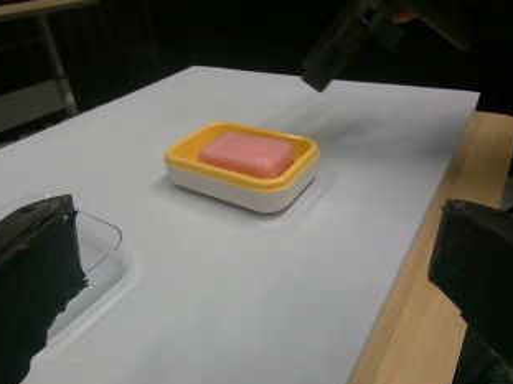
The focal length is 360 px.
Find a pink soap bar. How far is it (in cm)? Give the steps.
Position in the image: (258, 157)
Opposite edges: (208, 143), (291, 164)
Size in pixels = √((291 - 208)² + (164 - 143)²) = 86 px
True size ≈ 7.9 cm
Depth = focal length × true size / size in pixels = 360 × 7.9 / 86 = 33.1 cm
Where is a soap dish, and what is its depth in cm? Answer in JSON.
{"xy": [263, 195], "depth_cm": 28.7}
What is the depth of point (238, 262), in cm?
26.2
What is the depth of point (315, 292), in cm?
23.3
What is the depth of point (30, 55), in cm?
175.3
